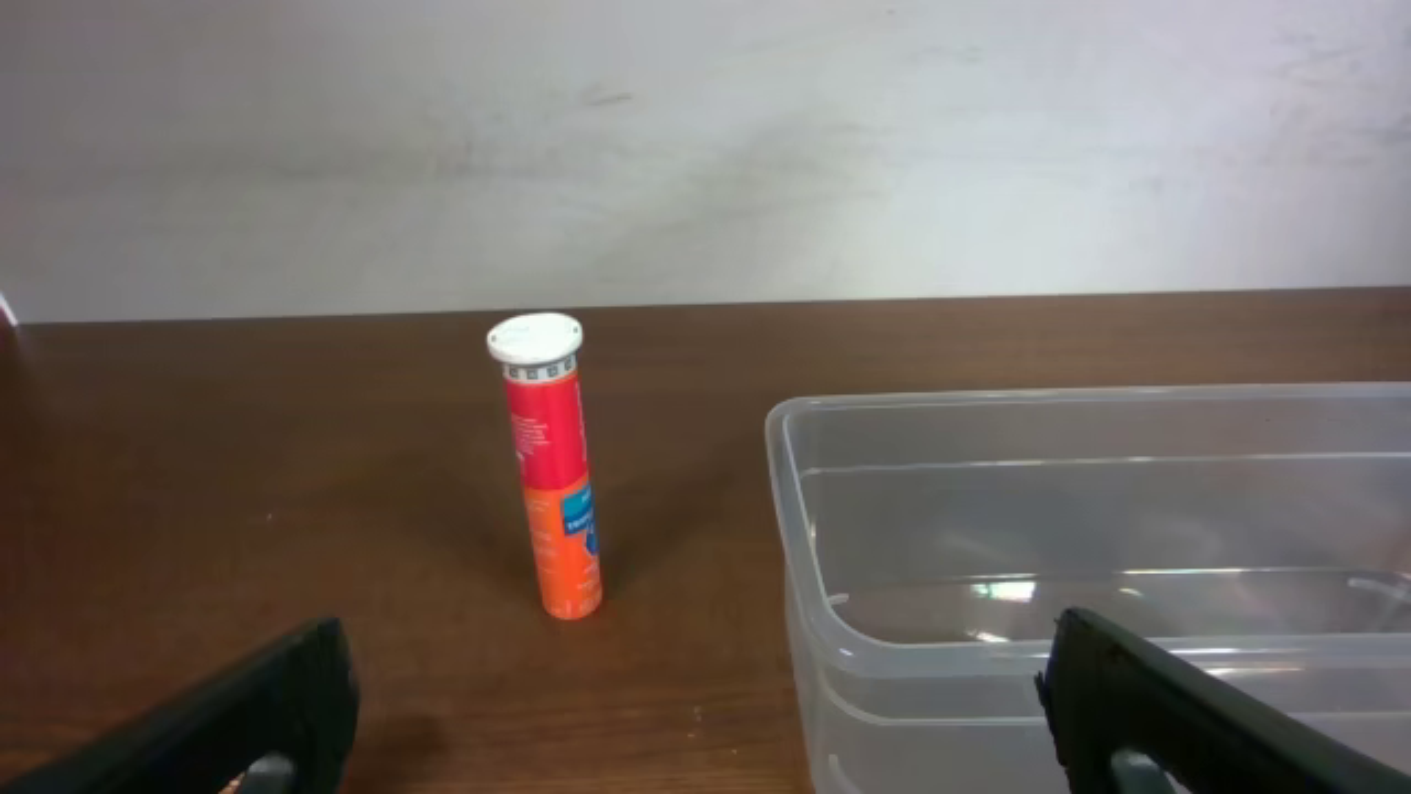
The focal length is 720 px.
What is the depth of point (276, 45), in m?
0.518
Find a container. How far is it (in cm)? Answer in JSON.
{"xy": [1193, 510], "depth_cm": 33.1}
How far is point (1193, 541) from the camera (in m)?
0.341
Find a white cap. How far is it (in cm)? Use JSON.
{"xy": [532, 340], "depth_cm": 26.3}
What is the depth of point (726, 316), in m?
0.614
